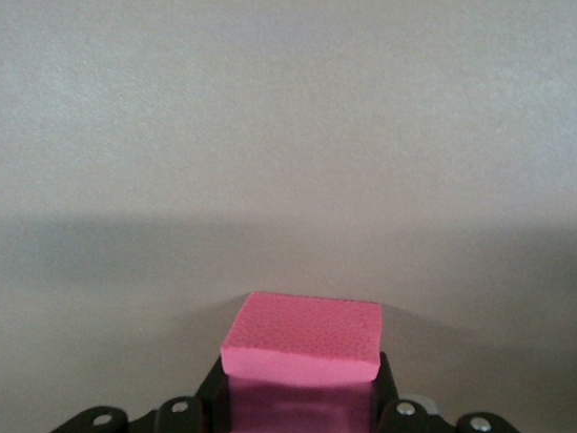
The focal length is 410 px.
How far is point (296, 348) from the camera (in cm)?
14.2
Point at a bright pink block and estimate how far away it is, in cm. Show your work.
Pixel: (287, 339)
Edges: (228, 334), (379, 348)
Size in pixels = √((379 - 228)² + (348 - 334)²) = 152 px
Real size ≈ 5.5 cm
Depth = focal length × real size / size in pixels = 410 × 5.5 / 152 = 14.8 cm
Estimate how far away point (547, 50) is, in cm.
16.8
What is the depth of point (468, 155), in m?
0.18
